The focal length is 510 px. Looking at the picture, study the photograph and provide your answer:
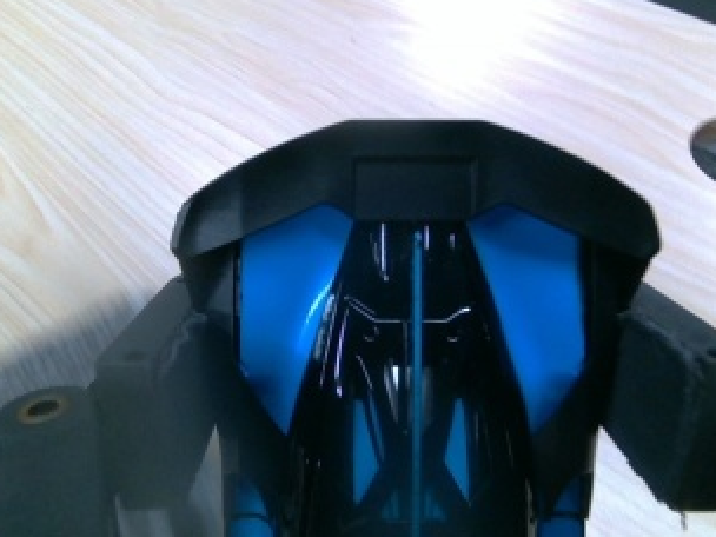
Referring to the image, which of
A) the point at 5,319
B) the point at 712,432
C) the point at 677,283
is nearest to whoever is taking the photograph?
the point at 712,432

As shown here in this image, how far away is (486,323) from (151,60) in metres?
0.339

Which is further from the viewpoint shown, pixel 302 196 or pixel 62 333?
pixel 62 333

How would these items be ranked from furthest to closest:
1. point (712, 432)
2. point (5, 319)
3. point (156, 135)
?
point (156, 135)
point (5, 319)
point (712, 432)

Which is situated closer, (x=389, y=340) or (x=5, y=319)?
(x=389, y=340)

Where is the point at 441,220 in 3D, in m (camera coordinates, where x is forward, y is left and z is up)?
(0.073, -0.012, 0.007)

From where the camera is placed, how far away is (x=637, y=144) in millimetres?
268

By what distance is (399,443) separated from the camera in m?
0.079

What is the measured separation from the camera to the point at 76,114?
12.63 inches

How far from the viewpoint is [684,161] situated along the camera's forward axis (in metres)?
0.261

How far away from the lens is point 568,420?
7.7 cm

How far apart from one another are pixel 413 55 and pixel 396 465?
289 millimetres

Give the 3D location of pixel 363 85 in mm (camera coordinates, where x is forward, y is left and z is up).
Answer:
(308, -4, 110)

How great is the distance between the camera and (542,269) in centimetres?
7.5

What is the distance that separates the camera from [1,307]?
259 mm

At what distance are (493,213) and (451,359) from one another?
0.023 m

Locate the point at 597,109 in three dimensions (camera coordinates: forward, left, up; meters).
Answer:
(0.281, -0.131, 0.087)

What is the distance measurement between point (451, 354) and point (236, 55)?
0.312m

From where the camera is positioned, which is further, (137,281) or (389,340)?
(137,281)

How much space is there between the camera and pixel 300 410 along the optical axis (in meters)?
0.078

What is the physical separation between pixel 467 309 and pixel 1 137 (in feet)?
1.157

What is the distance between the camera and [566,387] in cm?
7.7
